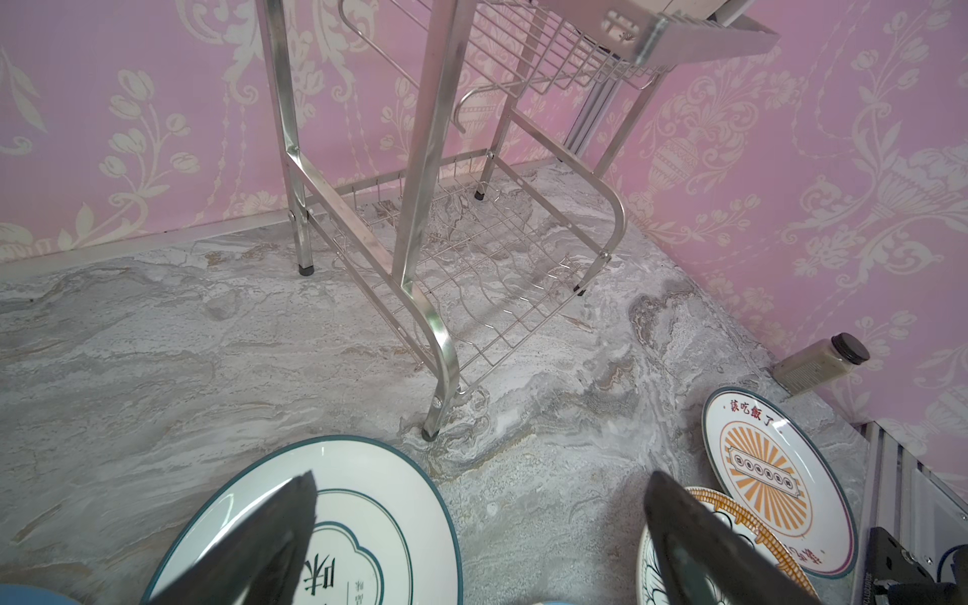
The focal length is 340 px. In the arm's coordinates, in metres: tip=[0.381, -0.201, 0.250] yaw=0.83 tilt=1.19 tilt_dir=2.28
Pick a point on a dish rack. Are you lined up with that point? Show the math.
Dish rack: at (482, 271)
Where the gripper would land if it went straight down: (385, 569)
Offset right in the image ≈ 0.082 m
Offset up in the image ≈ 0.323 m
Image right, in the arm's axes = (cos(yaw), sin(yaw)) = (cos(0.83), sin(0.83)) = (0.675, 0.738)
Image up, in the arm's axes = (-sin(yaw), cos(yaw)) = (-0.738, 0.675)
Move = offset right * image right + offset up * image up = 0.082 * (0.675, 0.738) + 0.323 * (-0.738, 0.675) = (-0.183, 0.279) m
New position = tip + move = (0.381, -0.201) + (-0.183, 0.279) = (0.198, 0.078) m
Distance to move = sqrt((-0.183)^2 + 0.279^2) = 0.334 m
Lined up (within 0.02 m)? 0.334 >= 0.02, so no
